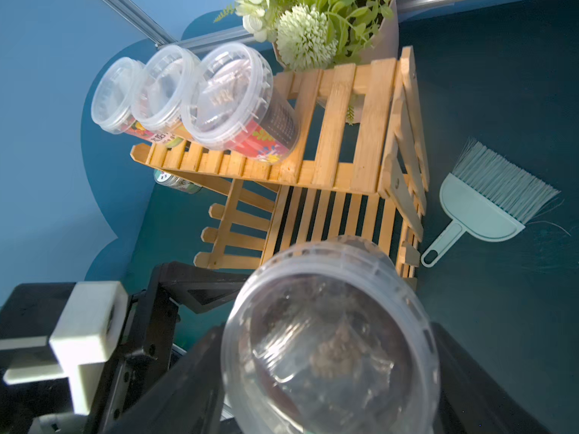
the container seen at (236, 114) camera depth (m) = 0.156
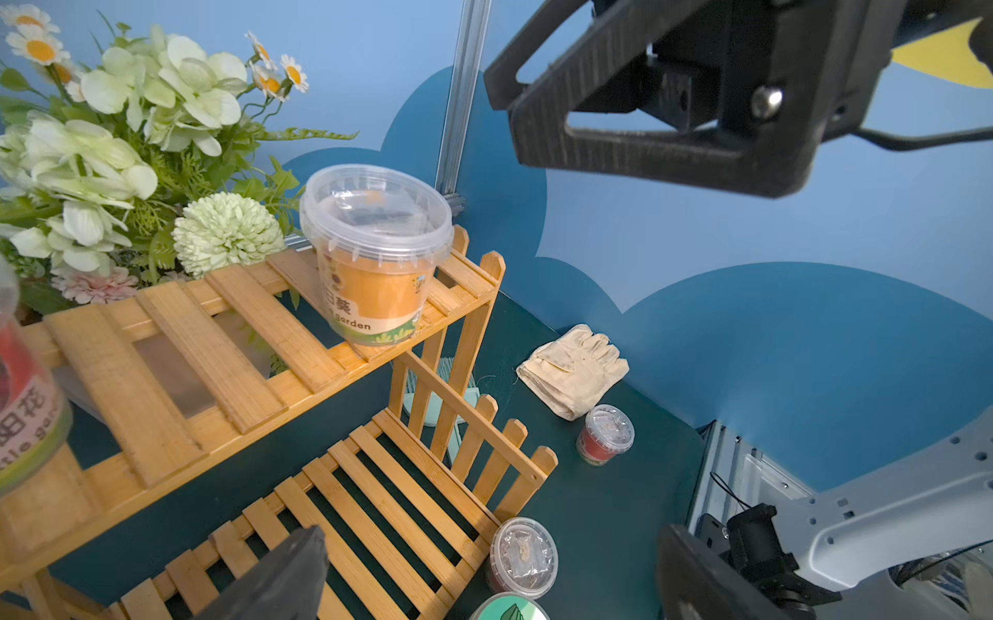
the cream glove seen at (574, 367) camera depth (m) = 0.618
